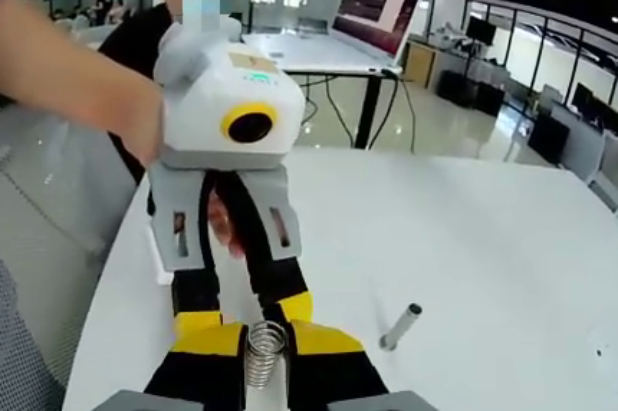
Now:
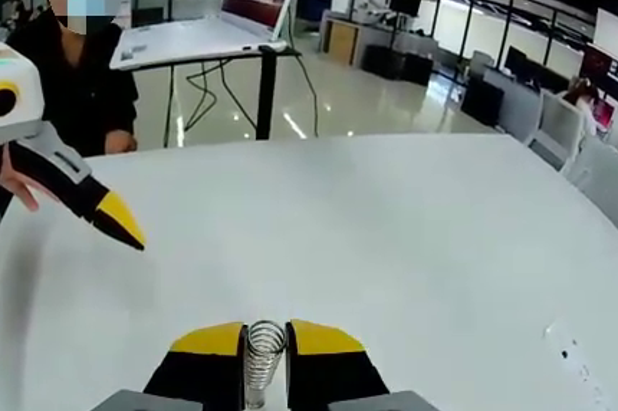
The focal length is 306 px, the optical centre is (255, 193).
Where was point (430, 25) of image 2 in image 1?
[503, 54]
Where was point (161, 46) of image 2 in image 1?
[295, 57]
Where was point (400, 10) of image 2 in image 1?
[476, 38]
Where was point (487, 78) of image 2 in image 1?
[555, 114]
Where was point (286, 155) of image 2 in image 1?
[396, 167]
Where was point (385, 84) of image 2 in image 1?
[458, 111]
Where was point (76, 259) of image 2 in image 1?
hidden
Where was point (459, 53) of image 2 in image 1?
[529, 86]
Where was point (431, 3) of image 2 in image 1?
[505, 32]
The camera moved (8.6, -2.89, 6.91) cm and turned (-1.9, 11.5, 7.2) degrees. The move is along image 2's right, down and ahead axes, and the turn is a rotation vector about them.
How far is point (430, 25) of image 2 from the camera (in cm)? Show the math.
In image 1: (503, 54)
Lens distortion: too large to triangulate
Depth: about 437.1 cm
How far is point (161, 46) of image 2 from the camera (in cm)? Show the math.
In image 1: (295, 57)
Lens distortion: too large to triangulate
Depth: about 42.0 cm
